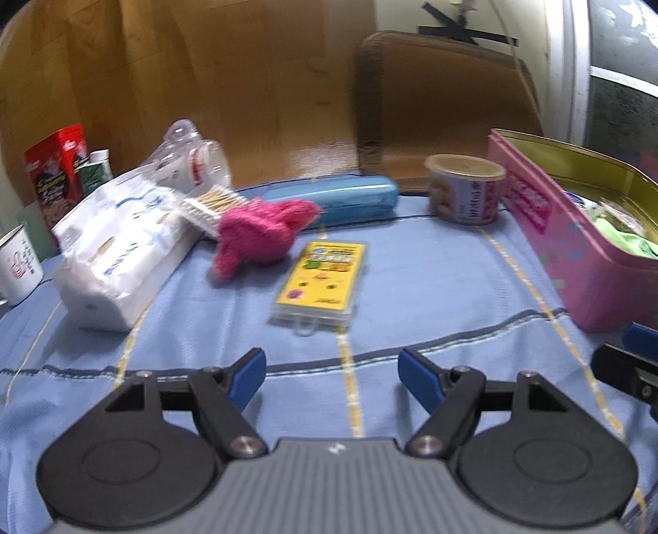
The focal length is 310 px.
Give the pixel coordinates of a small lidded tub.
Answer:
[464, 189]

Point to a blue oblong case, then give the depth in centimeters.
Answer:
(350,199), 28.8 centimeters

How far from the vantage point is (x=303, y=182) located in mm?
415

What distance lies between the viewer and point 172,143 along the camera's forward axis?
1.257ft

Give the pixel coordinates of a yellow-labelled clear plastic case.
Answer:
(320, 283)

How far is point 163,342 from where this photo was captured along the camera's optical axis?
0.614ft

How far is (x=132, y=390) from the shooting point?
0.261ft

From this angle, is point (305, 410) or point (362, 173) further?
point (362, 173)

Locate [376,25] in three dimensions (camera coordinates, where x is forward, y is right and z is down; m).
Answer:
(0.363, 0.064, -0.417)

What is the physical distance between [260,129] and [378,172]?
0.208 m

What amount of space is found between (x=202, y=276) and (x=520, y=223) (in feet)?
1.024

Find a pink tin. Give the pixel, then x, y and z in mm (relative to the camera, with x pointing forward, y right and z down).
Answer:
(576, 255), at (172, 175, -19)

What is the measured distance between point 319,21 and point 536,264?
456 mm

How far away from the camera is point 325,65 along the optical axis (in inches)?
15.65

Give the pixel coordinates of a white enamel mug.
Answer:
(18, 267)

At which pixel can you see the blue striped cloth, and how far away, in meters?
(432, 296), 0.209 meters

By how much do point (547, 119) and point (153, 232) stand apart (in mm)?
767

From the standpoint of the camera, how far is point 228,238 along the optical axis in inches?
9.23

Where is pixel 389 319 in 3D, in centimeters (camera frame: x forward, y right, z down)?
(19.5, 3.4, 2.5)

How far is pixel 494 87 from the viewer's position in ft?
1.322

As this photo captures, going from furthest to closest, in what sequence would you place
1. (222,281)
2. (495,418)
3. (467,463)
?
(222,281) → (495,418) → (467,463)

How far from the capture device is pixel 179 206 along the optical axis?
0.265 metres

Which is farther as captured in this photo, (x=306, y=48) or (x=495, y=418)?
(x=306, y=48)
